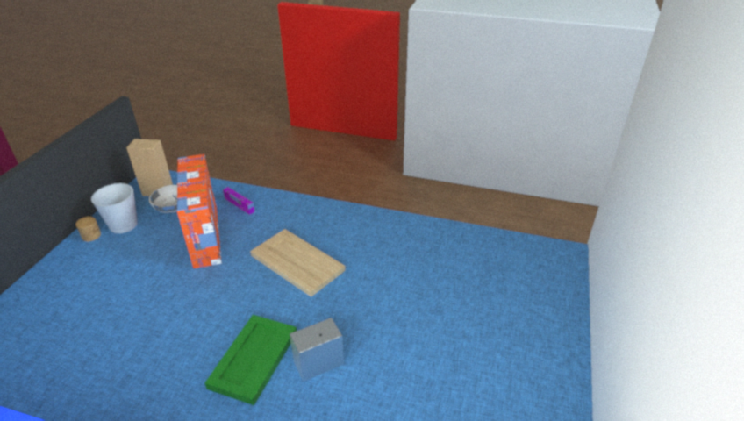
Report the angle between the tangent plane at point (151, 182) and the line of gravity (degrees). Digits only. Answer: 0
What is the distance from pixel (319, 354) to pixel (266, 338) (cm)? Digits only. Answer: 12.4
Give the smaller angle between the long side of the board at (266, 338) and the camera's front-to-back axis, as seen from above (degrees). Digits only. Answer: 20
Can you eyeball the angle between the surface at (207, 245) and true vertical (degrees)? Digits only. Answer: 0
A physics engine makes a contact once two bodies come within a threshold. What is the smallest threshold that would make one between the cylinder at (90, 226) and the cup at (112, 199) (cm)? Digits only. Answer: 1.3
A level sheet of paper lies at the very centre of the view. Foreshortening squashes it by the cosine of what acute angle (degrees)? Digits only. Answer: 52
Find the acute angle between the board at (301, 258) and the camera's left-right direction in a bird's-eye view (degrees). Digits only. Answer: 41
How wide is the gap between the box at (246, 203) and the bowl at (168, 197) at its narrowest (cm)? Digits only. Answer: 7.4
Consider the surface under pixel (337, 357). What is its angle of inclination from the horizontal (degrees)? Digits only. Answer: 90
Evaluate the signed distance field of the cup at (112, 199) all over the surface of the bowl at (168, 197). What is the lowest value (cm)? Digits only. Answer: 3.1
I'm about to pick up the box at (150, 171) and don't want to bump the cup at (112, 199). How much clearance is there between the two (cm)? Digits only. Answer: 6.6
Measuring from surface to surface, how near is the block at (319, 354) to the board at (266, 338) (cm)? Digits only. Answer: 2.2
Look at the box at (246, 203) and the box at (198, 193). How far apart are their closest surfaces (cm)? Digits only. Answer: 3.4
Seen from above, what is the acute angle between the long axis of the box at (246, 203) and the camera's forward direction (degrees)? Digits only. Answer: 48
